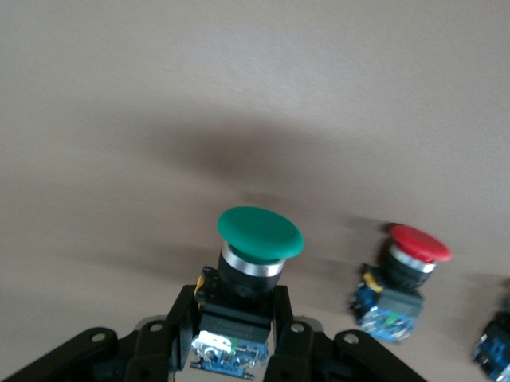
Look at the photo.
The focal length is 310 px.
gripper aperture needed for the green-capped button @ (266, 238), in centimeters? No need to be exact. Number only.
4

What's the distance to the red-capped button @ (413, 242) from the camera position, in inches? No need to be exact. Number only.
8

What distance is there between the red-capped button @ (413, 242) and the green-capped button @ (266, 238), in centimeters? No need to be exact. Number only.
12

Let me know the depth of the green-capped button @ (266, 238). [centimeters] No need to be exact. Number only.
13

